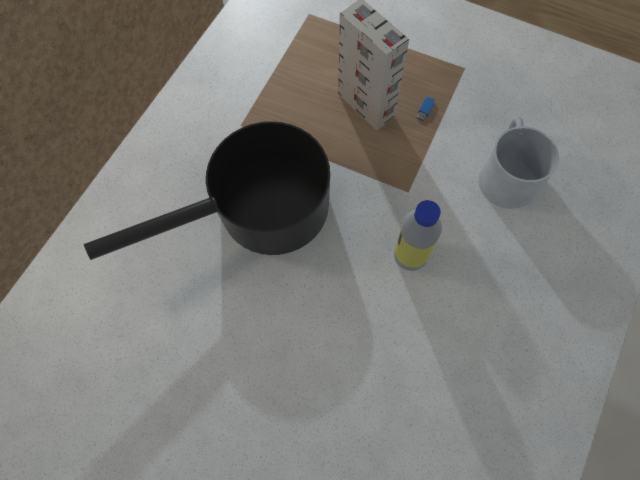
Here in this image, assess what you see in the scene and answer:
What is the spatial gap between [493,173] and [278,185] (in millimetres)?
316

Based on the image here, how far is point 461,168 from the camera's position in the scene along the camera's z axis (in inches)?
32.76

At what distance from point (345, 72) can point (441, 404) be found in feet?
1.64

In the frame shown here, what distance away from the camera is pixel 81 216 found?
814 millimetres

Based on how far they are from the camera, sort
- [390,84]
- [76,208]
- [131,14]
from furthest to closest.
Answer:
[131,14] > [76,208] > [390,84]

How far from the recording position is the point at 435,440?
68.7 cm

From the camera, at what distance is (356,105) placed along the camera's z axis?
0.86 m

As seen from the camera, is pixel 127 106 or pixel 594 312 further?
pixel 127 106

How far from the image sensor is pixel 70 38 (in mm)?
924

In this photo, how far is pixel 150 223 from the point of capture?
687 mm

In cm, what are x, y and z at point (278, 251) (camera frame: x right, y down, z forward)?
(-6.0, 1.7, 77.1)

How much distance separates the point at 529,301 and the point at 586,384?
0.419 ft

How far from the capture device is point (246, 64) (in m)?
0.92

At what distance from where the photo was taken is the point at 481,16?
3.096ft

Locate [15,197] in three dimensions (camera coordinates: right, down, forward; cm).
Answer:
(-55.0, -7.7, 96.8)

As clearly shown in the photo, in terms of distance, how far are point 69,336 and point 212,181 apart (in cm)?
29.4

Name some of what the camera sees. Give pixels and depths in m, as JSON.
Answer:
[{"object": "box", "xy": [370, 63], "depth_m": 0.743}, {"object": "pot", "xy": [252, 193], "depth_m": 0.819}]

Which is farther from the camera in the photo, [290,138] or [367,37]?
[290,138]
